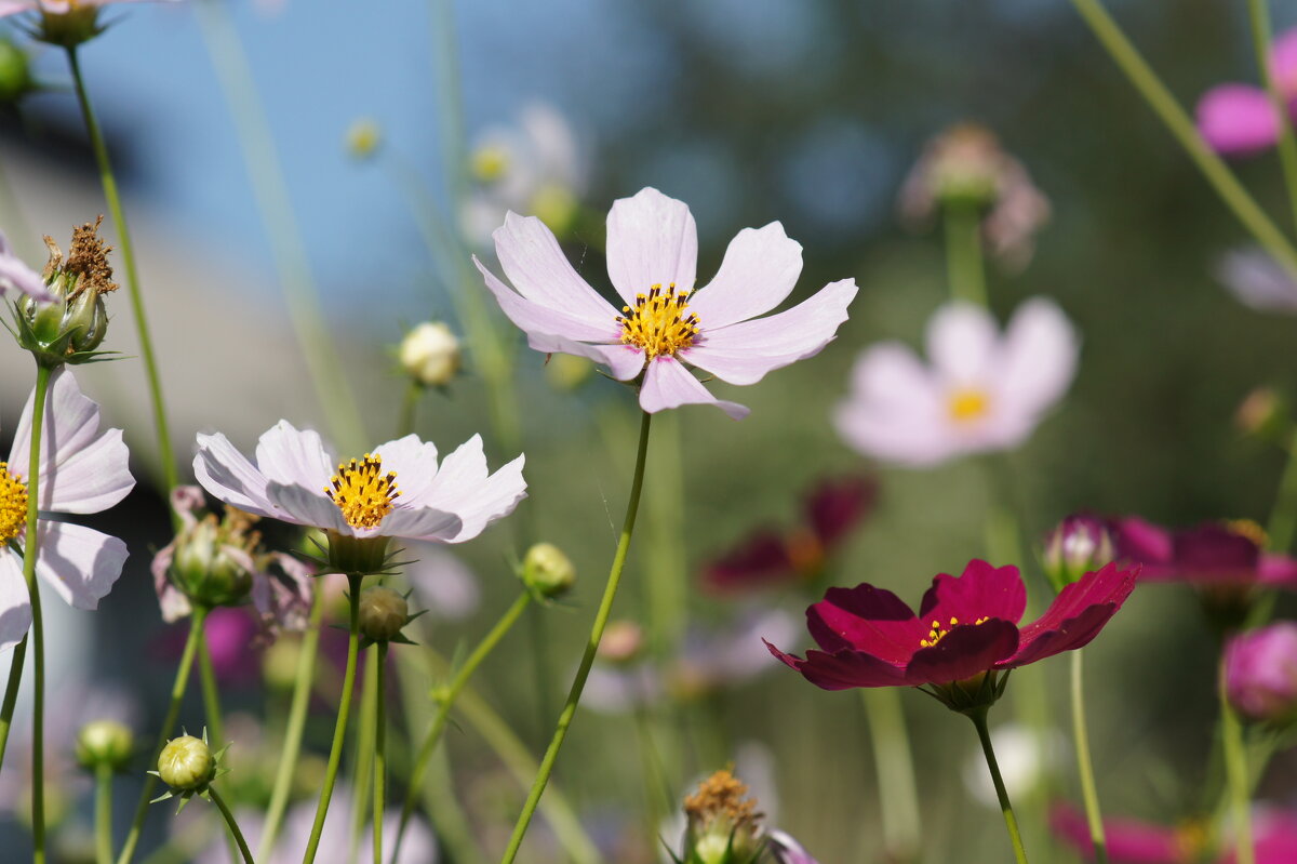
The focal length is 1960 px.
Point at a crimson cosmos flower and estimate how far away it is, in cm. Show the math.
Pixel: (951, 634)
Opposite edges: (777, 656), (1124, 599)
Apparent size = √((1124 - 777)² + (656 - 599)²) = 352 px
Physical size ≈ 6.6 cm
Distance from the camera = focal length · physical size / apparent size = 1960 · 6.6 / 352 = 36.8 cm
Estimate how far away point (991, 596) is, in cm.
38.9
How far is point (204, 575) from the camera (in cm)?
41.0
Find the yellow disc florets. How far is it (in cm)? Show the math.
Pixel: (659, 322)
Opposite edges: (622, 330), (696, 316)
Apparent size = √((696 - 622)² + (330 - 316)²) = 75 px
Physical size ≈ 1.6 cm
Distance from the camera = focal length · physical size / apparent size = 1960 · 1.6 / 75 = 41.8 cm
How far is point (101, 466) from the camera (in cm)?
38.7
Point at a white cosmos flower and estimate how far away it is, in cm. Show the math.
Pixel: (362, 486)
Opposite edges: (194, 469), (525, 495)
Apparent size = √((525 - 194)² + (495 - 469)²) = 332 px
Physical size ≈ 6.6 cm
Distance from the camera = focal length · physical size / apparent size = 1960 · 6.6 / 332 = 39.0 cm
